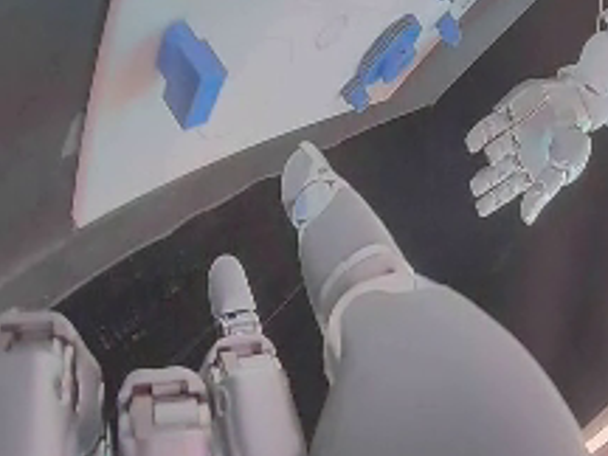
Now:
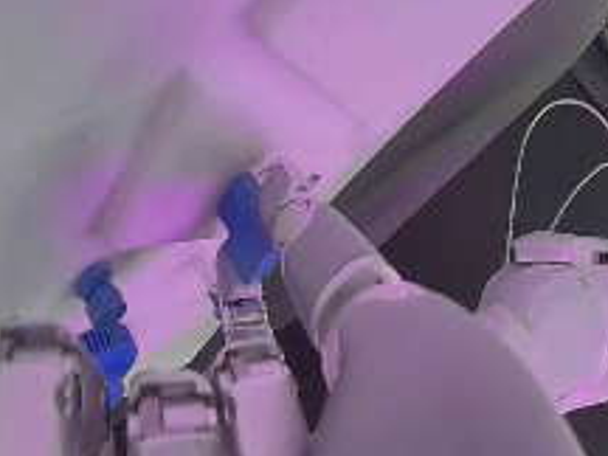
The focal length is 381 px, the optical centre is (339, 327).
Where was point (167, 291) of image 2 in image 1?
[427, 7]
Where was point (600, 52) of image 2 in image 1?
out of view
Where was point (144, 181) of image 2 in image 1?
out of view
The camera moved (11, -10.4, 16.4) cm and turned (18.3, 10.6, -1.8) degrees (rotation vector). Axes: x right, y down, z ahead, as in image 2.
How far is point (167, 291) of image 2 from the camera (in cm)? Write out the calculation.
In image 1: (427, 7)
Lens distortion: too large to triangulate
Depth ≈ 18.1 cm
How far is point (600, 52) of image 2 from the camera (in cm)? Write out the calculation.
In image 1: out of view, so can't triangulate
Depth ≈ 51.4 cm
